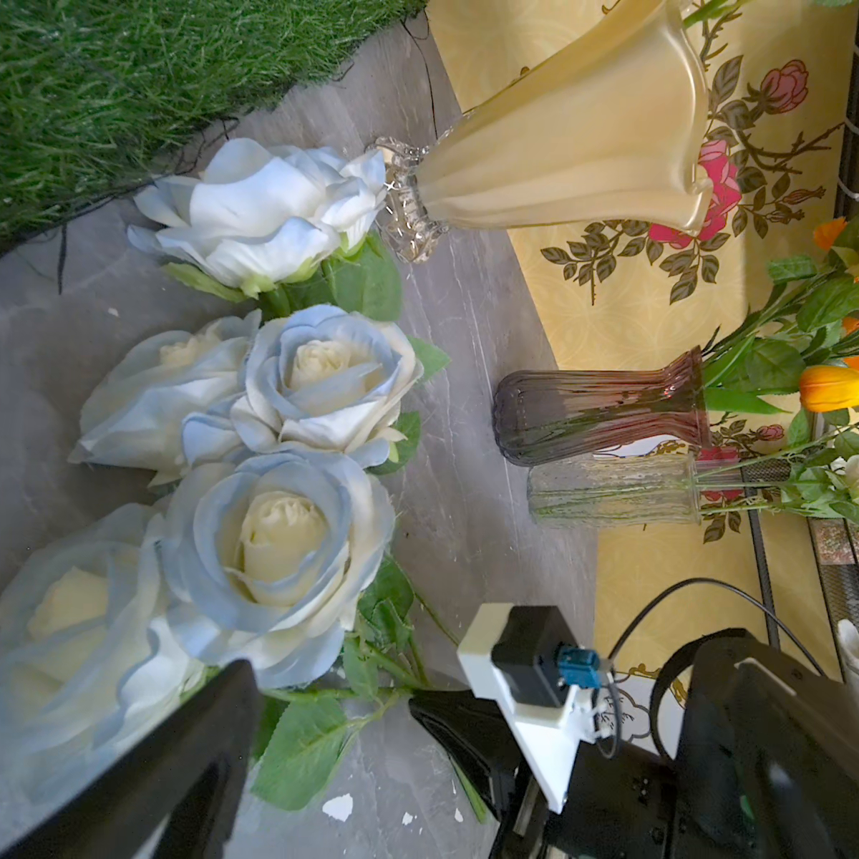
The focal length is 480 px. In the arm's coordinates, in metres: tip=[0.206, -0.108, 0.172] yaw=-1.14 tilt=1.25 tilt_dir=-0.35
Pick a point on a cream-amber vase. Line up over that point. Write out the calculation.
Cream-amber vase: pixel (579, 144)
Where the gripper would land: (181, 651)
Gap right in the image ~ 0.149 m
Gap up in the image ~ 0.252 m
Image right, in the arm's axes = (cos(yaw), sin(yaw)) = (cos(-1.14), sin(-1.14)) = (0.418, -0.909)
Image up, in the arm's axes = (-sin(yaw), cos(yaw)) = (0.909, 0.418)
Move = gap right * image right + gap up * image up = 0.149 * (0.418, -0.909) + 0.252 * (0.909, 0.418) = (0.291, -0.030) m
New position = tip + move = (0.206, -0.108) + (0.291, -0.030) = (0.497, -0.138) m
Distance to move = sqrt(0.291**2 + (-0.030)**2) = 0.293 m
Lined up before moving (within 0.02 m)? 0.293 >= 0.02, so no
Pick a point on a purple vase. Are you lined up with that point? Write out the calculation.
Purple vase: pixel (560, 413)
Where the gripper would land: (181, 651)
Gap right in the image ~ 0.378 m
Gap up in the image ~ 0.161 m
Image right, in the arm's axes = (cos(yaw), sin(yaw)) = (cos(-1.14), sin(-1.14)) = (0.418, -0.909)
Image up, in the arm's axes = (-sin(yaw), cos(yaw)) = (0.909, 0.418)
Move = gap right * image right + gap up * image up = 0.378 * (0.418, -0.909) + 0.161 * (0.909, 0.418) = (0.304, -0.276) m
New position = tip + move = (0.206, -0.108) + (0.304, -0.276) = (0.510, -0.384) m
Distance to move = sqrt(0.304**2 + (-0.276)**2) = 0.411 m
Lined up (within 0.02 m)? 0.411 >= 0.02, so no
